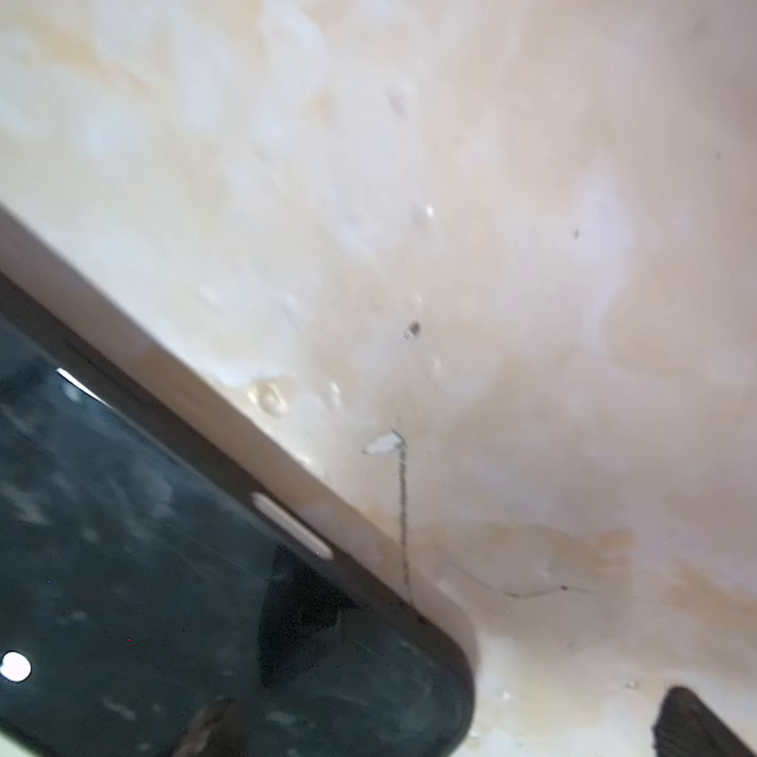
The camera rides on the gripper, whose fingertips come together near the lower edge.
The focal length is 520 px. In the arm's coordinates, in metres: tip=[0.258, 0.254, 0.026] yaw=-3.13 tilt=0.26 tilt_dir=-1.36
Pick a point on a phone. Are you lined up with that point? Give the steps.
Phone: at (52, 546)
Going straight down, the gripper lands at: (445, 678)
Error right in the image: about -0.076 m
Error up in the image: about 0.027 m
Image right, in the arm's axes = (cos(yaw), sin(yaw)) = (cos(-3.13), sin(-3.13)) = (-1.000, -0.012)
Image up, in the arm's axes = (-sin(yaw), cos(yaw)) = (0.012, -1.000)
Move = error right * image right + error up * image up = -0.076 * (-1.000, -0.012) + 0.027 * (0.012, -1.000) = (0.076, -0.026) m
Goal = tip + move = (0.258, 0.254) + (0.076, -0.026) = (0.334, 0.228) m
Distance to move = sqrt(0.076^2 + (-0.026)^2) = 0.080 m
Lined up (within 0.02 m)? 0.080 >= 0.02, so no
